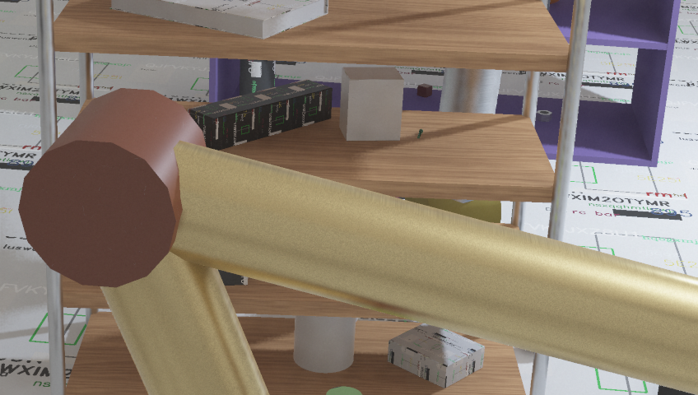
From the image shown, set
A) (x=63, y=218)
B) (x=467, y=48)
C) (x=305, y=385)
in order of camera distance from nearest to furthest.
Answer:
(x=63, y=218)
(x=467, y=48)
(x=305, y=385)

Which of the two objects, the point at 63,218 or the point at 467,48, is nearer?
the point at 63,218

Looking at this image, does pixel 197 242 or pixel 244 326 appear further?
pixel 244 326

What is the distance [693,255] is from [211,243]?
1.285 meters

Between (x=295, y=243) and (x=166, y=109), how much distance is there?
13.1 cm

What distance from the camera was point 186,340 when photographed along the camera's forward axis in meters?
0.877

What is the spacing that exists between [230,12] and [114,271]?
1.845ft

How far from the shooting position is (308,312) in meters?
1.443

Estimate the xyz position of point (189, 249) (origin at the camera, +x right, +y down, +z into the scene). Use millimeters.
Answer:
(-100, 33, 855)

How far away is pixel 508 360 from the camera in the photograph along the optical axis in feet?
5.345

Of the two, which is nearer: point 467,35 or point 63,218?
point 63,218

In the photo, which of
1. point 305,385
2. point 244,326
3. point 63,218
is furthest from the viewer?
point 244,326

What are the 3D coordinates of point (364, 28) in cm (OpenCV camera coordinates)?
(1.6, -17.4, 140.1)

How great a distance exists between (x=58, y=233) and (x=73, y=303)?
24.15 inches

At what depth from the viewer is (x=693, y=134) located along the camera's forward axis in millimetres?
2503

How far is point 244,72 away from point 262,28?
1011 millimetres

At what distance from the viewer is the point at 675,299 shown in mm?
858

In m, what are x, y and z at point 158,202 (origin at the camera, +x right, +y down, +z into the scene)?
(-0.115, 0.003, 0.823)

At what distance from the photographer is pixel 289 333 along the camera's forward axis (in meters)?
1.666

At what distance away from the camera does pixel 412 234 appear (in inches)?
33.53

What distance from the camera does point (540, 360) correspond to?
1461mm

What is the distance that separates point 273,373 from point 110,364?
18.8 centimetres

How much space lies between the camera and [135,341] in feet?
2.905
